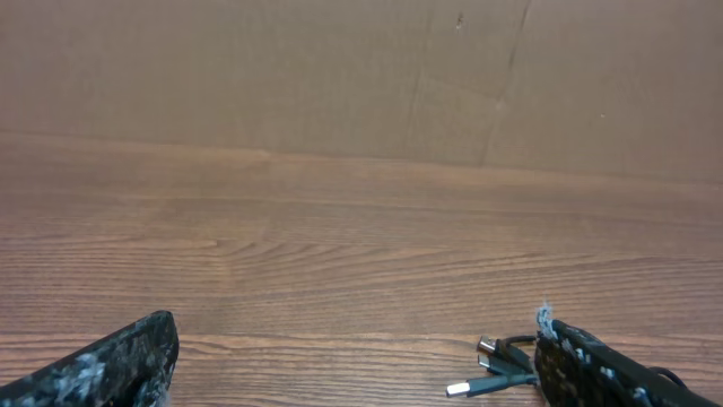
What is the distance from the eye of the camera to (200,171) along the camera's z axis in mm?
520

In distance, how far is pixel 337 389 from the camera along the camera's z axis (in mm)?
261

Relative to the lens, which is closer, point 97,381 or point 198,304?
point 97,381

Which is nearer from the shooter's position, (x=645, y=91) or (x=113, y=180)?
(x=113, y=180)

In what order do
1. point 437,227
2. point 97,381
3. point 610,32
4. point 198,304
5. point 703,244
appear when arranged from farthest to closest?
1. point 610,32
2. point 703,244
3. point 437,227
4. point 198,304
5. point 97,381

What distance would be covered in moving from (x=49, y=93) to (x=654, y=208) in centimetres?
95.7

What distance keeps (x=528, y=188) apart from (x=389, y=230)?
0.289 metres

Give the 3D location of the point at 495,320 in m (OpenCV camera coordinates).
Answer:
(0.122, 0.107, 0.337)

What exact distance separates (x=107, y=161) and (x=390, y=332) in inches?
18.39

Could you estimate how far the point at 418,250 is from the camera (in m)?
0.416

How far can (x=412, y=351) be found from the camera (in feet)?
0.974

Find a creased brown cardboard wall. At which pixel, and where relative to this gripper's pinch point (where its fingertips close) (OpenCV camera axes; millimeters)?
(282, 72), offset (-120, -234, 464)

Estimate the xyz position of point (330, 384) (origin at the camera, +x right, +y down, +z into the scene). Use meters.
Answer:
(-0.023, 0.130, 0.264)

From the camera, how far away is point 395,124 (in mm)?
615

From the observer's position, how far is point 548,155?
66.9 centimetres

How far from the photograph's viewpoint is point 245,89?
0.566 m

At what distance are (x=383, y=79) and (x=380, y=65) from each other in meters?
0.023

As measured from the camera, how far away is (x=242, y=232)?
408mm
